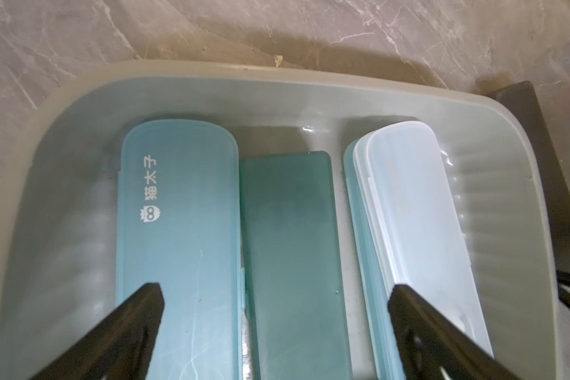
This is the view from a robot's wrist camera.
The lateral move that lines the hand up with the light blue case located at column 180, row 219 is 5.8 cm left.
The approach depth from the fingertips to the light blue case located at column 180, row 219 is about 5.9 cm.
